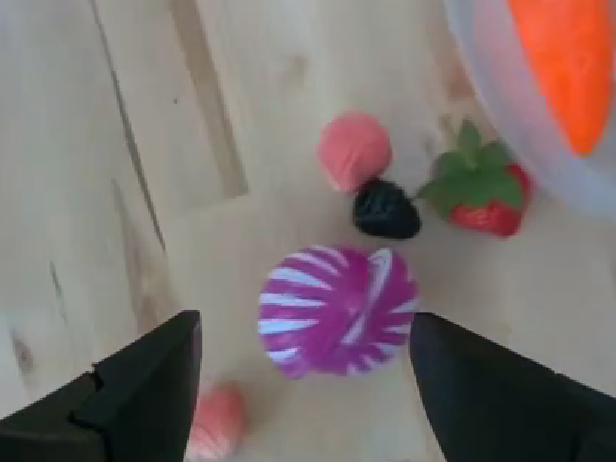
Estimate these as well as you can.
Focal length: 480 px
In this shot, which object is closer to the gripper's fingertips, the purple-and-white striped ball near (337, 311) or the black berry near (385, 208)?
purple-and-white striped ball
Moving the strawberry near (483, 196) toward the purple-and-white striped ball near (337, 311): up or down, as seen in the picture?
down
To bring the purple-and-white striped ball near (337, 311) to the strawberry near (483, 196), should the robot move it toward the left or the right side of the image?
right
